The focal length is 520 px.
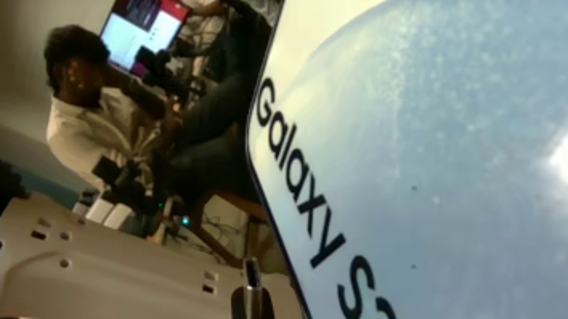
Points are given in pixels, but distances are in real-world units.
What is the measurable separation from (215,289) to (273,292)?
0.125 feet

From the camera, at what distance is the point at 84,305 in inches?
11.79

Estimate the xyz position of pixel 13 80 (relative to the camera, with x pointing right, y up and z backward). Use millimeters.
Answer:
(-1797, 521, -3409)

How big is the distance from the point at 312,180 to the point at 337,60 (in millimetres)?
17

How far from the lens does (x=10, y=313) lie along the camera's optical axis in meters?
0.291

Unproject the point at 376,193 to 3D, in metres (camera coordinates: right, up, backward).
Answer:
(0.011, -0.004, -0.062)

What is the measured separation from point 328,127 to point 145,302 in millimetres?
263

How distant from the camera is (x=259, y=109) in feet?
0.323

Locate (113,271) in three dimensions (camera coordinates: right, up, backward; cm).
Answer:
(-10.0, -6.6, -29.8)

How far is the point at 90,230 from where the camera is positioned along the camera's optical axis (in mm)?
313

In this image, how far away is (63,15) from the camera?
3.326m

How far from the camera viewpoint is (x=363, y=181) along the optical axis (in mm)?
65

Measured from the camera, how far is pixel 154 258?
1.049 feet

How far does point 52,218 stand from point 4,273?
1.63 inches

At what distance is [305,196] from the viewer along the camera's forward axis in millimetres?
77

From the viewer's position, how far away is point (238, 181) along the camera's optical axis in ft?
6.306
